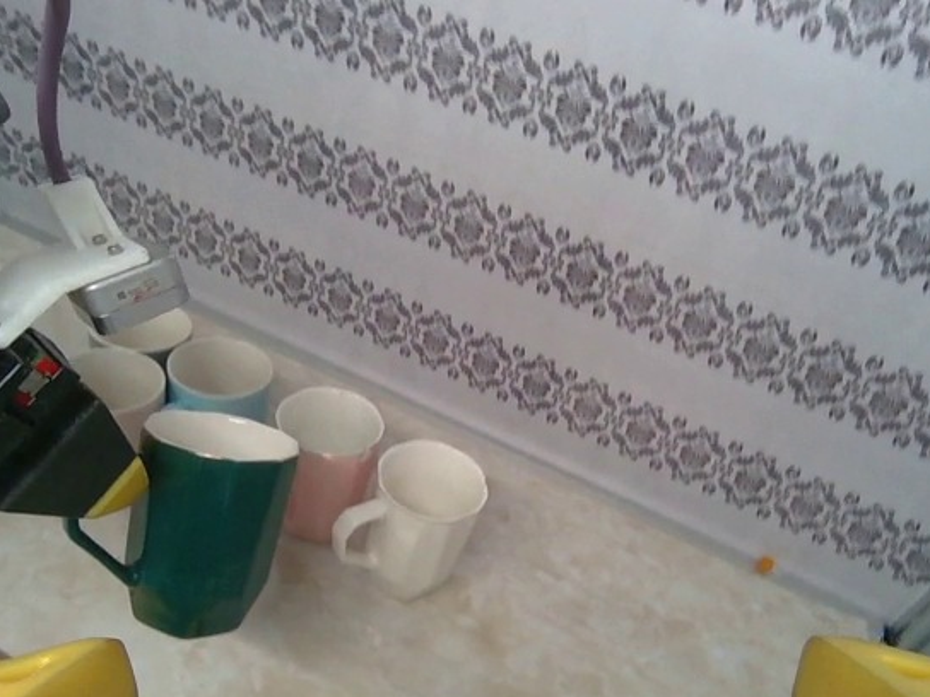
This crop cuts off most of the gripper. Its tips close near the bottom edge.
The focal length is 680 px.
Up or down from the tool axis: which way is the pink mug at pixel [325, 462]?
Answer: Down
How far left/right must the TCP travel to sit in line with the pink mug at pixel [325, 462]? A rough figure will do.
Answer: Left 10 cm
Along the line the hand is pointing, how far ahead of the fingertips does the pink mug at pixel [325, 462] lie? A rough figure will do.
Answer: 36 cm
